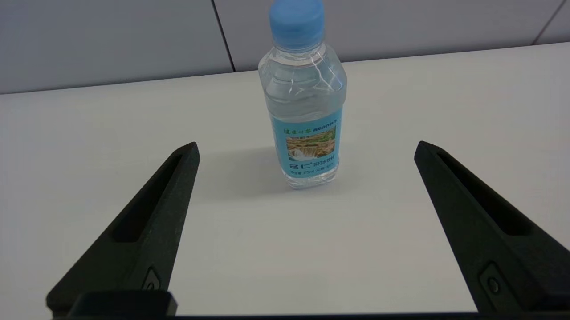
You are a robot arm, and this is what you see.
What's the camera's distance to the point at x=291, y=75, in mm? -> Roughly 184 millimetres
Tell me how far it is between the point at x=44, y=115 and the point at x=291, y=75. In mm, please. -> Roughly 399 millimetres
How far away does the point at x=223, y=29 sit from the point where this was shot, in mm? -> Roughly 352 millimetres
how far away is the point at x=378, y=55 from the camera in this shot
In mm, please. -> Roughly 393 millimetres
